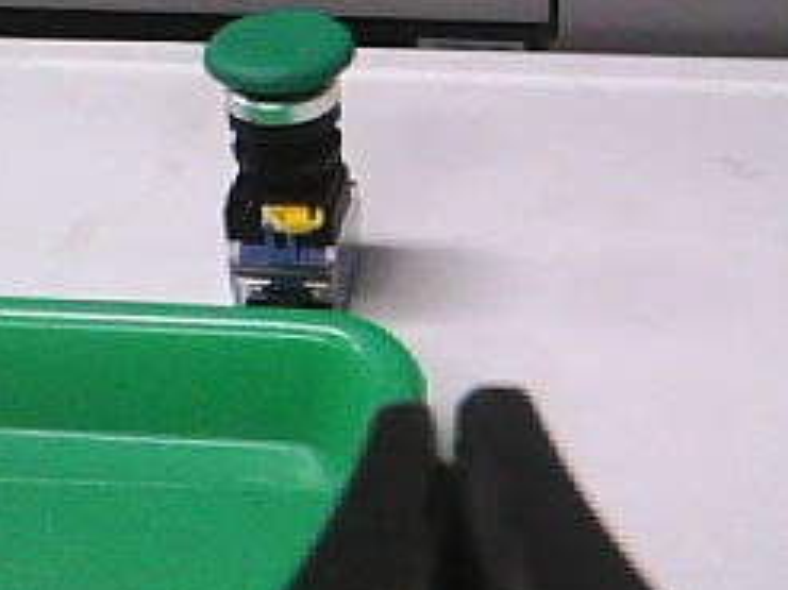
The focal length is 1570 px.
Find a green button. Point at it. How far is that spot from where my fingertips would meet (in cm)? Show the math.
Where the fingertips would meet: at (476, 518), depth ≈ 11.7 cm
Green button: at (295, 52), depth ≈ 39.2 cm
Ahead = object depth - fingertip depth = 39.2 - 11.7 = 27.5 cm
Right of the fingertips ≈ -3.8 cm
Down from the fingertips ≈ -4.1 cm
Distance = √(ahead² + right² + down²) = √(27.5² + (-3.8)² + (-4.1)²) = 28.1 cm
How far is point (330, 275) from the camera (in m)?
0.409
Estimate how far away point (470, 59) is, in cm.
54.6
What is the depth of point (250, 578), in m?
0.339
